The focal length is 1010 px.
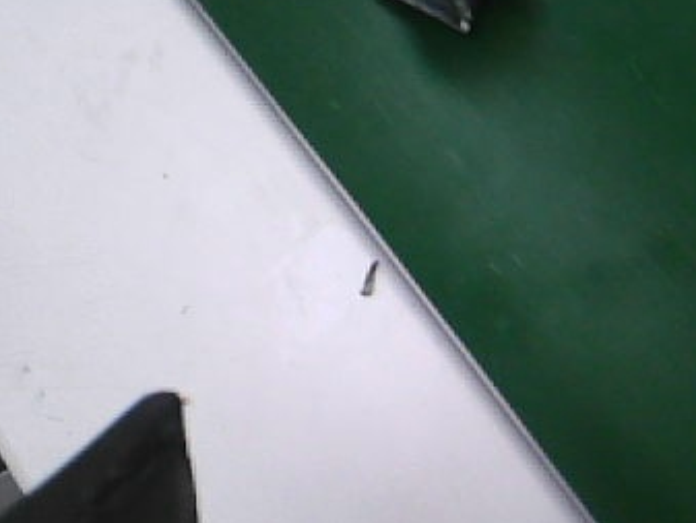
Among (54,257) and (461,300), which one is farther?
(54,257)

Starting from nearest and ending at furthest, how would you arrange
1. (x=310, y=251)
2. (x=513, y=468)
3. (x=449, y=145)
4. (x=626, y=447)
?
(x=626, y=447), (x=449, y=145), (x=513, y=468), (x=310, y=251)

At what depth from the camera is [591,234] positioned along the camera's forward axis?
0.277 m

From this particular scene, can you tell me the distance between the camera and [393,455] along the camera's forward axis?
34.3 cm

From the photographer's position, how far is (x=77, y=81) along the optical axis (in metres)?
0.380

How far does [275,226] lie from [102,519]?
0.272 m

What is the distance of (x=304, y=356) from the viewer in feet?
1.156

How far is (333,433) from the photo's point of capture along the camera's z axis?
0.347 m

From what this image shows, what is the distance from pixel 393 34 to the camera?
11.64 inches

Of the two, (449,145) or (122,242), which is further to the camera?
(122,242)

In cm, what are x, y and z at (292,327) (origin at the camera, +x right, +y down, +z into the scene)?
(-1.9, 2.2, 35.5)

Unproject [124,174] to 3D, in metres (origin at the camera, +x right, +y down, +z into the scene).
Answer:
(-0.079, -0.031, 0.372)

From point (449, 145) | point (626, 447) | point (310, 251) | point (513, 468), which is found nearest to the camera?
point (626, 447)

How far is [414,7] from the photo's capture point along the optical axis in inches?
11.64

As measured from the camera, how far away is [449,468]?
33.9cm

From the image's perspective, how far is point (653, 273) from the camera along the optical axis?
0.895 ft

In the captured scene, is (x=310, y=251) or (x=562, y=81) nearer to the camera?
(x=562, y=81)

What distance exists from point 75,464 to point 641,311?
0.201 metres

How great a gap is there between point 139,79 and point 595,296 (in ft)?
0.631

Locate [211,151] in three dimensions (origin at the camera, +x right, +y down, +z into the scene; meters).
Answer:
(-0.049, -0.039, 0.369)

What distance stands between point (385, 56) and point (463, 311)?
0.256 feet

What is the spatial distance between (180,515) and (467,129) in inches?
7.67
